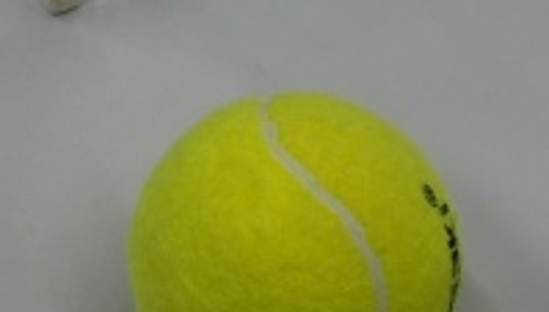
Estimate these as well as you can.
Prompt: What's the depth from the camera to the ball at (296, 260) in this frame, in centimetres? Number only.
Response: 9

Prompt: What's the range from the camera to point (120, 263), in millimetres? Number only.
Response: 157

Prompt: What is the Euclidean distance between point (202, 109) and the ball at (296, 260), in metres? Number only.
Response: 0.10

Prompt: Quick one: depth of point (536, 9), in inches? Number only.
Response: 8

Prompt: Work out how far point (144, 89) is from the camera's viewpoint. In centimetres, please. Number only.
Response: 19

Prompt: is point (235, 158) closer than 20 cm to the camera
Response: yes

